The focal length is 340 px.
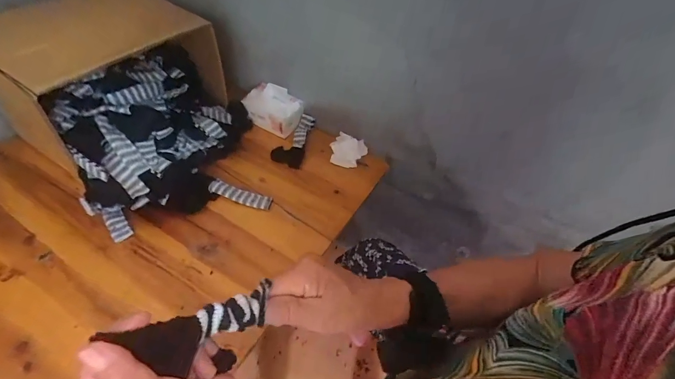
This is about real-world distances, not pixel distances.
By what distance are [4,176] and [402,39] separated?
818mm

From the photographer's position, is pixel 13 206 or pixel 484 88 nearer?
pixel 484 88

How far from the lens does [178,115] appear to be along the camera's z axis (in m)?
0.727

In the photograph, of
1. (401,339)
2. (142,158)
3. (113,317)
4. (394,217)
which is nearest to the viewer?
(401,339)

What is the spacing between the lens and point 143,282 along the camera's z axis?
1.915ft

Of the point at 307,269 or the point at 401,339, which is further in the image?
the point at 401,339

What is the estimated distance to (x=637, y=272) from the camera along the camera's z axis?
0.232 metres

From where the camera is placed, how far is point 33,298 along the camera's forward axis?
0.549 m

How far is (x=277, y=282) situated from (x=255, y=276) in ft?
1.111

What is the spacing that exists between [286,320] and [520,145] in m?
0.623

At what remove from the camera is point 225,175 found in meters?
0.744

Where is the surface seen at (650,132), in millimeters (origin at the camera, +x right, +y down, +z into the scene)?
(619, -113, 670)

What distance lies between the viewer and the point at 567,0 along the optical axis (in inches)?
18.03

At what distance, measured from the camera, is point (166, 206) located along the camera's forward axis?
68.5cm

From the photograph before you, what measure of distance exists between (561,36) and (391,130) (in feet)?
1.049

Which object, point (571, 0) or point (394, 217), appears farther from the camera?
point (394, 217)

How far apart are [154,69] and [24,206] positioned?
0.366 meters

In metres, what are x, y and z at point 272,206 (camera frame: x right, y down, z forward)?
(-0.137, 0.036, 0.709)

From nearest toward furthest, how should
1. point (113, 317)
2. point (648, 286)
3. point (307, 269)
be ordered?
1. point (648, 286)
2. point (307, 269)
3. point (113, 317)

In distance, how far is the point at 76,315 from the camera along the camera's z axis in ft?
1.768

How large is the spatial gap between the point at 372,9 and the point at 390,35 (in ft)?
0.206

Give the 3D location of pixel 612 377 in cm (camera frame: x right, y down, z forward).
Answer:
(14.8, 10.1, 18.3)

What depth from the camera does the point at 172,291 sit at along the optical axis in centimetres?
57.8
